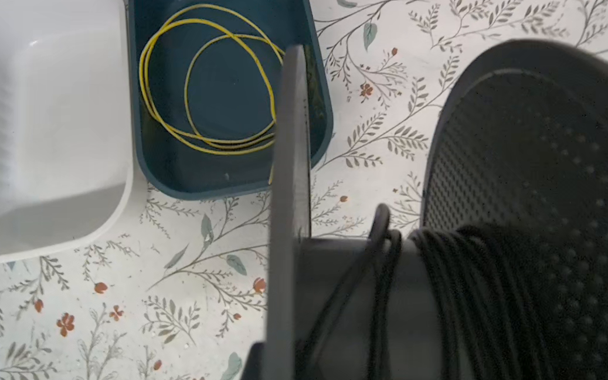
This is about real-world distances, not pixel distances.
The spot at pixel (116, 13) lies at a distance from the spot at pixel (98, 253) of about 0.220 meters.
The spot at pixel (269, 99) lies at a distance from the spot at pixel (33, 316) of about 0.284 meters.
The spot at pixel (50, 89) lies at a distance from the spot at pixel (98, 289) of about 0.204 meters.
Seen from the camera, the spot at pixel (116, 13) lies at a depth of 0.367 meters.
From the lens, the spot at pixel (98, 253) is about 0.363 meters away.
